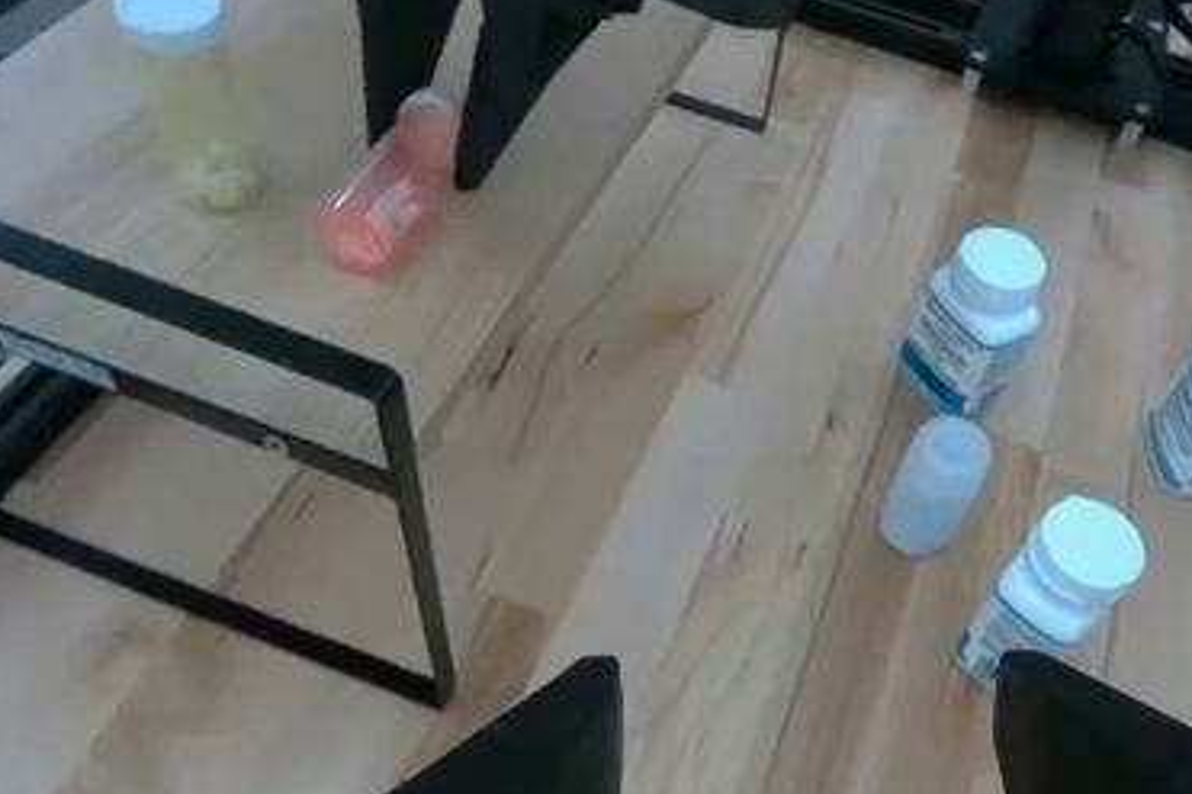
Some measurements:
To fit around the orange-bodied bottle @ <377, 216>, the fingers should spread 26 millimeters.
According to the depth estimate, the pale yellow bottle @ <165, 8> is 274 millimeters from the camera.
